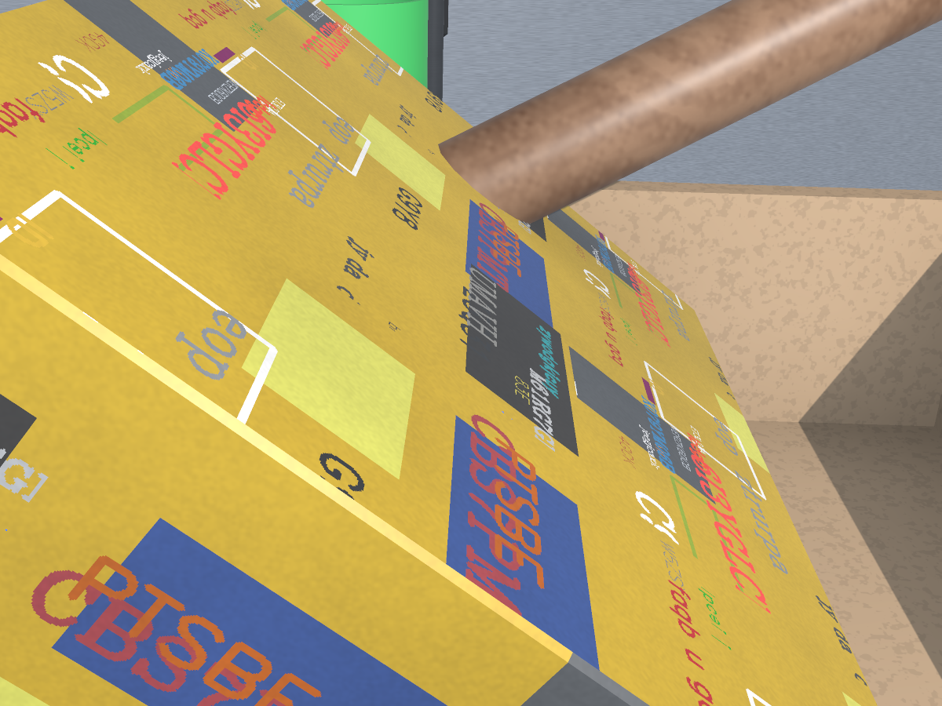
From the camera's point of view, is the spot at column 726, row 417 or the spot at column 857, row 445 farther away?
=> spot at column 857, row 445
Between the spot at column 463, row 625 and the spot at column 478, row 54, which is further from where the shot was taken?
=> spot at column 478, row 54
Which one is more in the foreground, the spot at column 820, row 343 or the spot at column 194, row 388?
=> spot at column 194, row 388
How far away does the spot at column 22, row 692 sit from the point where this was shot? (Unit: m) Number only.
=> 0.110
